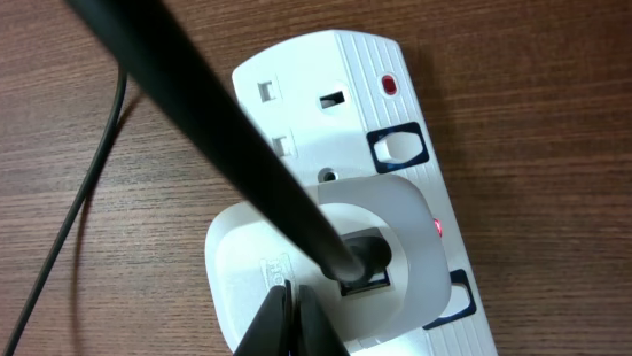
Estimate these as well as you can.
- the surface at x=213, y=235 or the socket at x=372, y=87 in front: the surface at x=213, y=235
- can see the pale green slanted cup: no
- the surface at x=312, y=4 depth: 166 millimetres
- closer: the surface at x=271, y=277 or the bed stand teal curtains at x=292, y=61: not in view
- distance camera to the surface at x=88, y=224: 179 millimetres
